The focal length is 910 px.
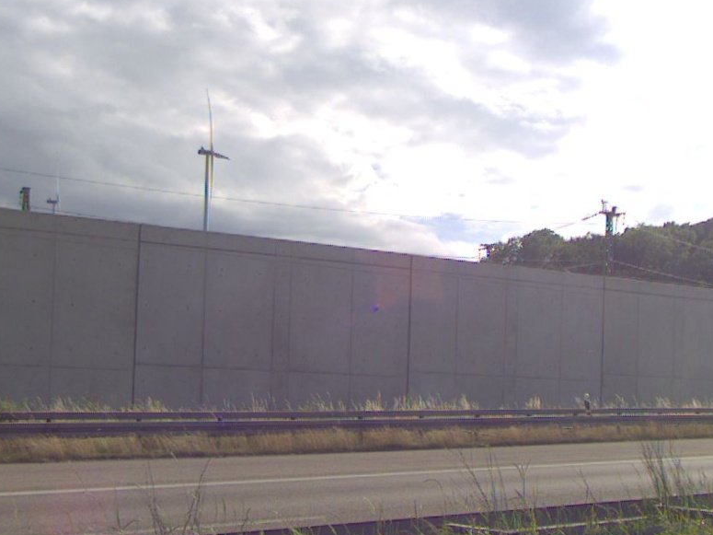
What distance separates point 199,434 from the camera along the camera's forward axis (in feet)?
65.5

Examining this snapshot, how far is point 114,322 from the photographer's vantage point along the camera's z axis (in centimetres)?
2510

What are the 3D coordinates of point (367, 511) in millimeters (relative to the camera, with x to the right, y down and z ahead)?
(121, 2664, 10154)

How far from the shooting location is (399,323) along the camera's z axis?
31204 millimetres

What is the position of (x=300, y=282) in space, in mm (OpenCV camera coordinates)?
(-1813, 450, 28949)

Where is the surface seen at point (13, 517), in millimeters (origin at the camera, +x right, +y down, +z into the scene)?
(-3658, 2547, 9219)

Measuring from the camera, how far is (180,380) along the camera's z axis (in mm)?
26164

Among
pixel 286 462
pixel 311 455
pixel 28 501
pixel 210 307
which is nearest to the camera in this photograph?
pixel 28 501

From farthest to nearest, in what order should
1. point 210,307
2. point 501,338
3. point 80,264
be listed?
point 501,338 > point 210,307 > point 80,264

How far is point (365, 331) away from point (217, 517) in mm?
20805

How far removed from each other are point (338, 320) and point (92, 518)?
2062cm

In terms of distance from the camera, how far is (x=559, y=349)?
35.9 m

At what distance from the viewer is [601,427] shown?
89.9ft

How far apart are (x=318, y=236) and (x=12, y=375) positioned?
10.6 metres

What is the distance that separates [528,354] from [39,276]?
18860 mm

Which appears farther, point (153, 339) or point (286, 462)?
point (153, 339)

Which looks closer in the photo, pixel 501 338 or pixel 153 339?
pixel 153 339

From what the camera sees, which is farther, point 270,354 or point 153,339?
point 270,354

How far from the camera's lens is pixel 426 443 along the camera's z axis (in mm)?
22274

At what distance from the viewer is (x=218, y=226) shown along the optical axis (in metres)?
27.4

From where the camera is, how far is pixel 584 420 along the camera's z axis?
26795mm

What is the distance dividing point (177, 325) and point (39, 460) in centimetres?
1062

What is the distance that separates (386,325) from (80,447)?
1482cm
